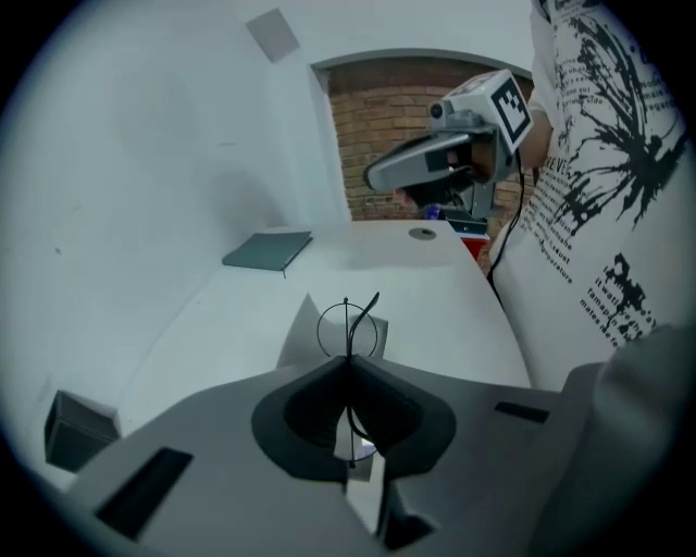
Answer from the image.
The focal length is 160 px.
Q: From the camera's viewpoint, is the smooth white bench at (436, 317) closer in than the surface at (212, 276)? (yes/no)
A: Yes.
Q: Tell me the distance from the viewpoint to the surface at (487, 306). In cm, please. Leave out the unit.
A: 20.6
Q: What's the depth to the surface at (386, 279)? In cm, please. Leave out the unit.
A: 28.3
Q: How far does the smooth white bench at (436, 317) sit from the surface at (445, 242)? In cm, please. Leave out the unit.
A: 23.8
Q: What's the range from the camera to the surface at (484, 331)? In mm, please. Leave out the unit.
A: 178
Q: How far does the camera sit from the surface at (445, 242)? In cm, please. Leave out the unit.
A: 36.2
